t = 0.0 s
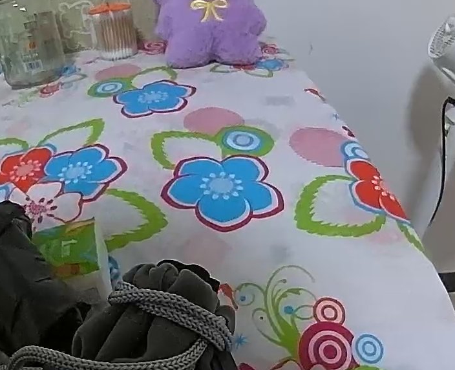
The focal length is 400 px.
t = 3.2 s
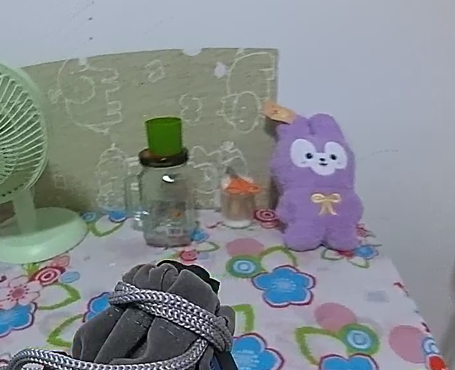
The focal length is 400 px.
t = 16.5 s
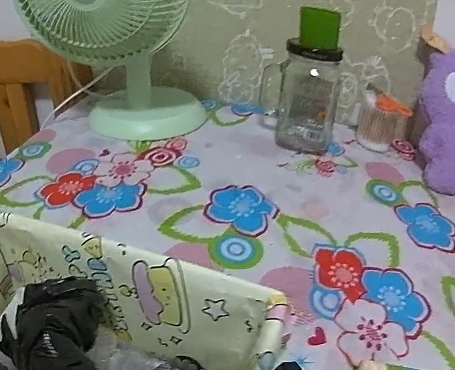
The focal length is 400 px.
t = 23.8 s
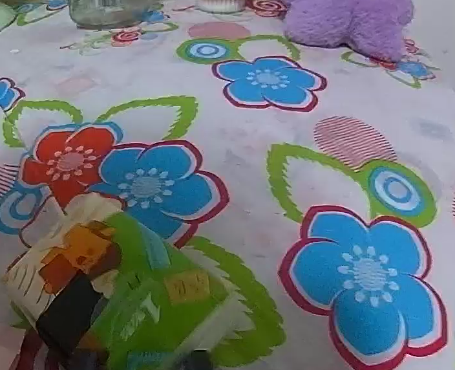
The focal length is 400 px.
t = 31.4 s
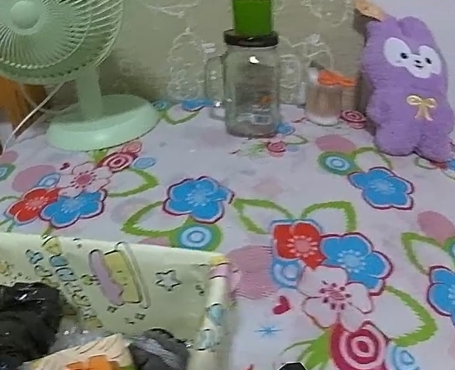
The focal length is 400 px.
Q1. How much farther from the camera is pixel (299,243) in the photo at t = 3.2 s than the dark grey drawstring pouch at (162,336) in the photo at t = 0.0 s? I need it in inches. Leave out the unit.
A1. 19

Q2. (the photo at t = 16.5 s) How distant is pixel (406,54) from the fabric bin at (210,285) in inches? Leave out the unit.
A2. 21

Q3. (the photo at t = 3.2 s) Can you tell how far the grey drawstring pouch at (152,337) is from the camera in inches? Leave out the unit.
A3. 4

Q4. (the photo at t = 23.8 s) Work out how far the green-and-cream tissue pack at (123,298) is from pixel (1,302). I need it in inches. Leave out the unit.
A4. 3

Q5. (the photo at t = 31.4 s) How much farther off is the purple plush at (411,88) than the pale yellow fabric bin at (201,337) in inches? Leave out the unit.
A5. 13

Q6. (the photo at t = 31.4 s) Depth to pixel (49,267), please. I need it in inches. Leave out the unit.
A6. 9

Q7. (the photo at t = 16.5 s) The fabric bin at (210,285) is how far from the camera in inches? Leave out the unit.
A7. 7

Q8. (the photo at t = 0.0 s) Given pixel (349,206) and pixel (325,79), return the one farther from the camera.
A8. pixel (325,79)

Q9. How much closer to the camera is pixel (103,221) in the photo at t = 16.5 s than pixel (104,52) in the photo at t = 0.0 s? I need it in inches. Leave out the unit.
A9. 6

